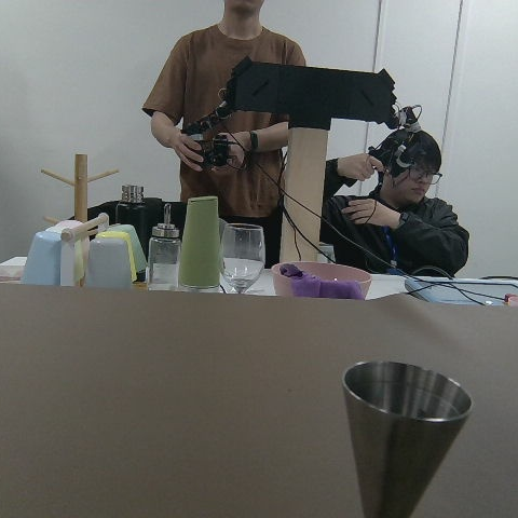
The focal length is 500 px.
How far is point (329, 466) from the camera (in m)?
0.334
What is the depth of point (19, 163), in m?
2.460
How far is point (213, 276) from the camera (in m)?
0.847
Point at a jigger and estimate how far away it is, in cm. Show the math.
Position in the image: (406, 399)
Endpoints: (402, 364), (422, 493)
Size in pixels = sqrt((422 - 402)^2 + (493 - 364)^2) = 131 px
Actual size: about 4.7 cm
Distance from the camera = focal length * actual size / size in pixels = 500 * 4.7 / 131 = 17.9 cm
